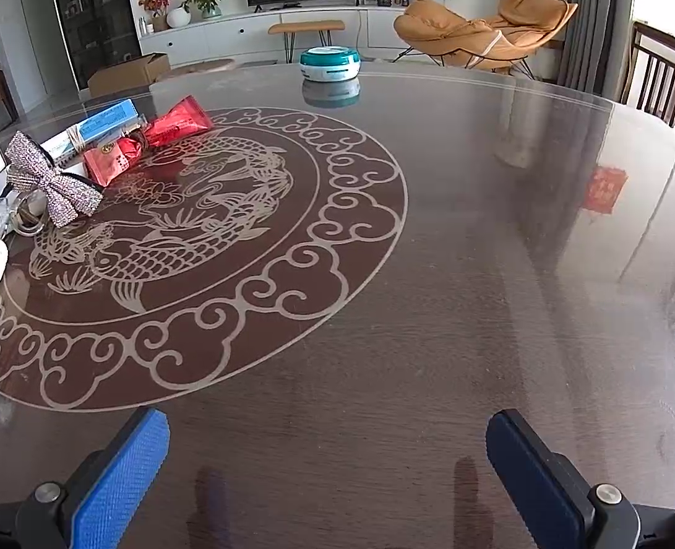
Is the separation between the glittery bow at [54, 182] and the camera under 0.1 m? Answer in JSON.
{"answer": false}
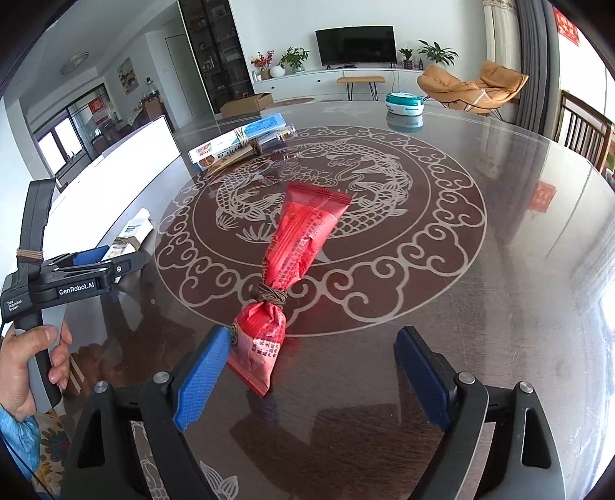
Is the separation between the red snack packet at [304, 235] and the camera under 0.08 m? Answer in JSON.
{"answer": false}
